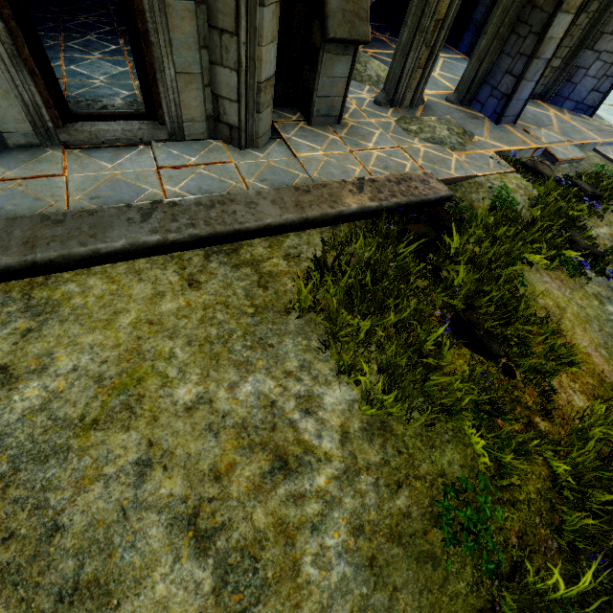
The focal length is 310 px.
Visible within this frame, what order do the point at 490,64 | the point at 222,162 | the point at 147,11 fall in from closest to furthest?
the point at 147,11 < the point at 222,162 < the point at 490,64

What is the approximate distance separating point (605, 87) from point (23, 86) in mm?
12982

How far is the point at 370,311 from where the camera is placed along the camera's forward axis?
3.30m

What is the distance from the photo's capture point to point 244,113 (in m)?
4.58

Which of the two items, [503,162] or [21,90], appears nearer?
[21,90]

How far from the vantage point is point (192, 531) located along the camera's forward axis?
1.87 m

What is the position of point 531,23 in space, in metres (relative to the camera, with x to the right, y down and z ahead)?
(4.61, -5.81, 6.29)

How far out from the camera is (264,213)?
3988 mm

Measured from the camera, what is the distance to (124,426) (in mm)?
2293

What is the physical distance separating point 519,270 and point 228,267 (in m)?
4.39

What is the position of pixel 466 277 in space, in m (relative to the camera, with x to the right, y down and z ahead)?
(2.05, -0.37, 3.91)

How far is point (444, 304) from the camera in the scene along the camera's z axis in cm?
367

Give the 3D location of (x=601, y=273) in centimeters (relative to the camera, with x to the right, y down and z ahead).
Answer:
(498, -56, 518)

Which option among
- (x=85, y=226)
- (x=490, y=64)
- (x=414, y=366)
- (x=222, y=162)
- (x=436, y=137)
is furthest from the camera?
(x=490, y=64)

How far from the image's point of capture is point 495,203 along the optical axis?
5016mm

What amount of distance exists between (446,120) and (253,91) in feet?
15.9

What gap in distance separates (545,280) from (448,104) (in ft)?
17.6

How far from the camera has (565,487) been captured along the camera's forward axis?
261cm

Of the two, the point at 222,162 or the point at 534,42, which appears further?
the point at 534,42

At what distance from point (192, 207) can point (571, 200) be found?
685 centimetres

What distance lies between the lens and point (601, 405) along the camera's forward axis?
3363mm

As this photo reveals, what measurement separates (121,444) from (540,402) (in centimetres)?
398

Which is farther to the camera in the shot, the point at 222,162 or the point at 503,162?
the point at 503,162
